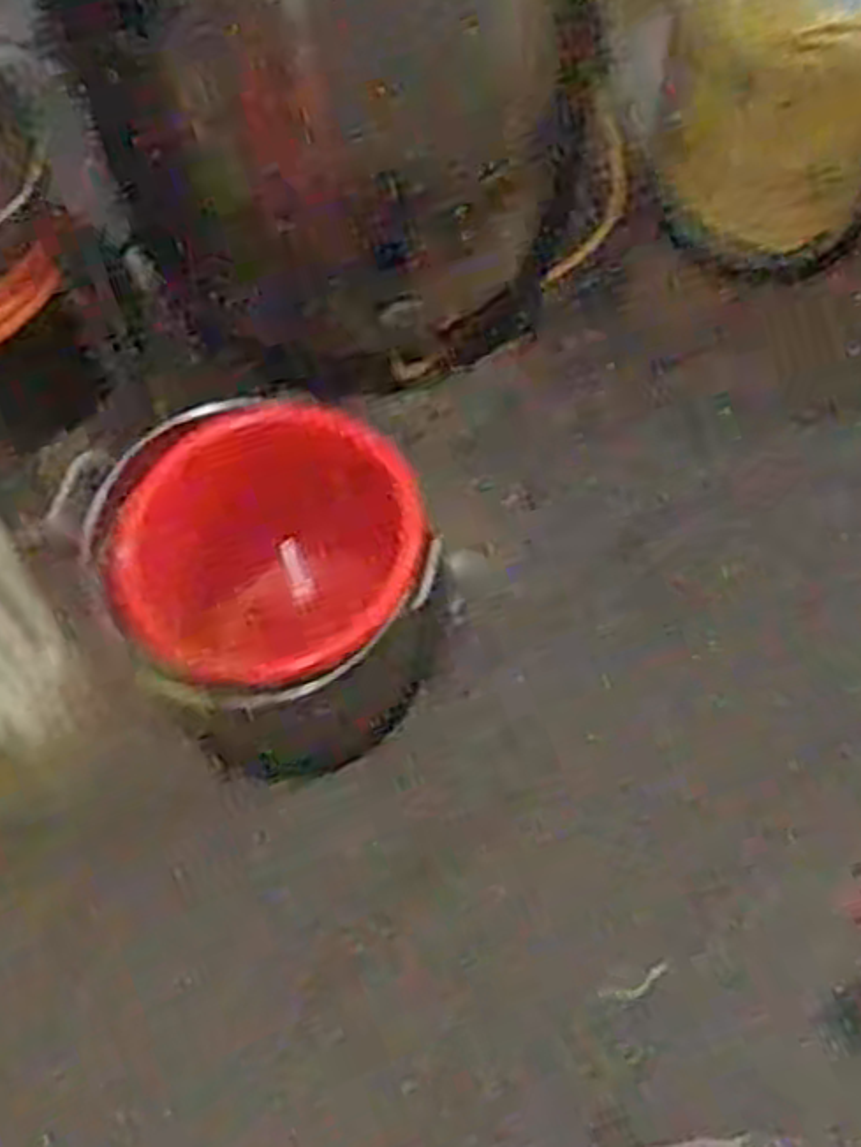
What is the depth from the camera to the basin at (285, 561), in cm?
142.6
